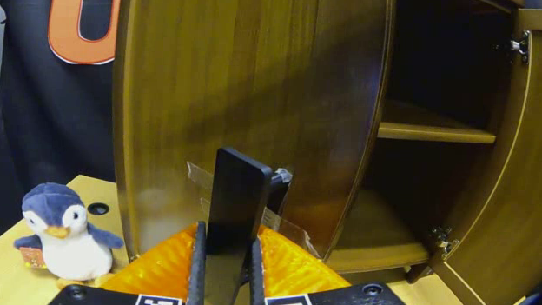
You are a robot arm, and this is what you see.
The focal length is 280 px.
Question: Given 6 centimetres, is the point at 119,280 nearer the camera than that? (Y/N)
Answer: N

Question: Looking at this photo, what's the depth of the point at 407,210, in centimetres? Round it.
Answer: approx. 59 centimetres

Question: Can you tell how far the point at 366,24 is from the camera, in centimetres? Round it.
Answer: approx. 12 centimetres

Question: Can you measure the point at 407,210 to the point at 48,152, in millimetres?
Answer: approx. 1058 millimetres

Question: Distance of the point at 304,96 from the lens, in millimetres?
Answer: approx. 155 millimetres

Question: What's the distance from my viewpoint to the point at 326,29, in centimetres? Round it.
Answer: approx. 14 centimetres

